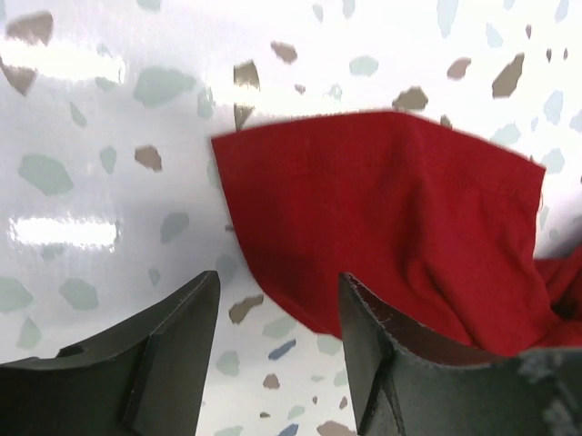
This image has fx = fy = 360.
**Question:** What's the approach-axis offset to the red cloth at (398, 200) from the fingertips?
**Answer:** 4.0 centimetres

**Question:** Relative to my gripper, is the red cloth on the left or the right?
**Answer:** right

